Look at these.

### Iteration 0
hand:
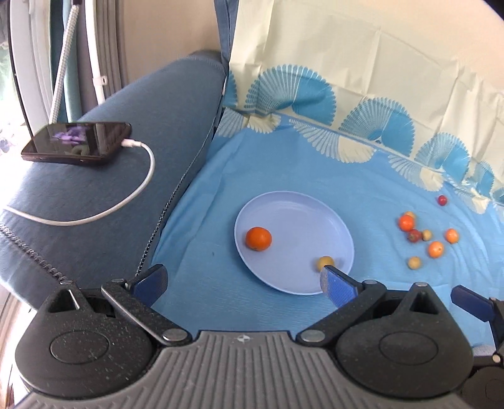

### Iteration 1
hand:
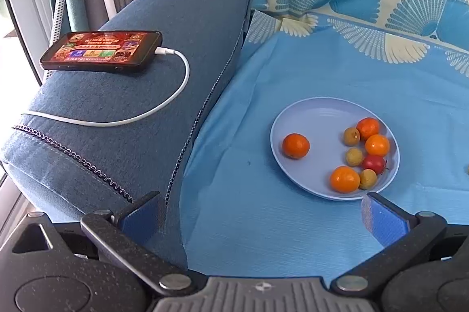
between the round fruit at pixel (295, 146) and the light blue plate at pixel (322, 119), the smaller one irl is the round fruit.
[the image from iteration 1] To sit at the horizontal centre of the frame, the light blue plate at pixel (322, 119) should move left.
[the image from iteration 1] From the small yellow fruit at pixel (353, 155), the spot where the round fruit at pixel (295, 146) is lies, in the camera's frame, 8.5cm left, 1.5cm up and 0.8cm back.
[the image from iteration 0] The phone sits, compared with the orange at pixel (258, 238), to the left in the photo.
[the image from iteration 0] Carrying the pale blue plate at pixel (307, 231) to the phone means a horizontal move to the left in the frame.
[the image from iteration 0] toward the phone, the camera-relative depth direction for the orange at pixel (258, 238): closer
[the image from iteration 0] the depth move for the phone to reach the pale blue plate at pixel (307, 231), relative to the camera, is farther
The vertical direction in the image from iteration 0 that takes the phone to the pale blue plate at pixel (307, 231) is down.
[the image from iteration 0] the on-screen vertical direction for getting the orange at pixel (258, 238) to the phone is up
